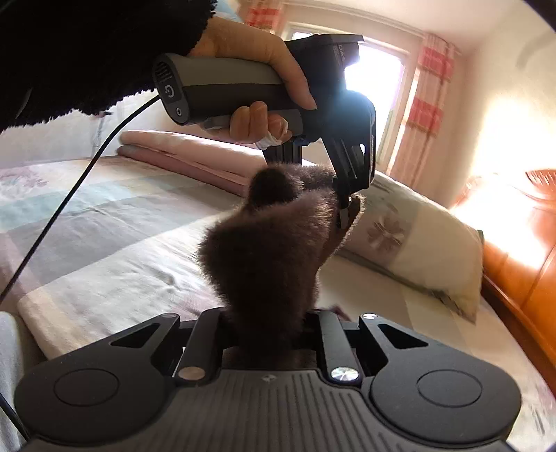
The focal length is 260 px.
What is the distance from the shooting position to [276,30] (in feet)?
6.73

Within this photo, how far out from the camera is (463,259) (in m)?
0.66

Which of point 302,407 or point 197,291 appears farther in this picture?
point 197,291

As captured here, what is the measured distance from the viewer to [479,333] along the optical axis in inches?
19.89

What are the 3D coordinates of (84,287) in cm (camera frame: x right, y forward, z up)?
(-29.1, 31.9, -8.0)

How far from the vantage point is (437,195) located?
2.04 meters

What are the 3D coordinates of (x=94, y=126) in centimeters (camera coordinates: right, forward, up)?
(-116.4, 129.1, 71.9)

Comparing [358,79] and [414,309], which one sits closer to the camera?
[414,309]

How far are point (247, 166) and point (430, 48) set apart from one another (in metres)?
2.19

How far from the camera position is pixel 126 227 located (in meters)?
0.53

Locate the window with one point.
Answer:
(375, 70)

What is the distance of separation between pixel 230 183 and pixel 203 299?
73.6 centimetres

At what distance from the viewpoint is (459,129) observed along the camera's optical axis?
1.77m

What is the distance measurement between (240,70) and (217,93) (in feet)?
0.09

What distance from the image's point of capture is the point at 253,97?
0.14m

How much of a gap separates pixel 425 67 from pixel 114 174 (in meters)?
2.55

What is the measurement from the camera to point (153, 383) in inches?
1.94

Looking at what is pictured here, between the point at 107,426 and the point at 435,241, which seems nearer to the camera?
the point at 107,426
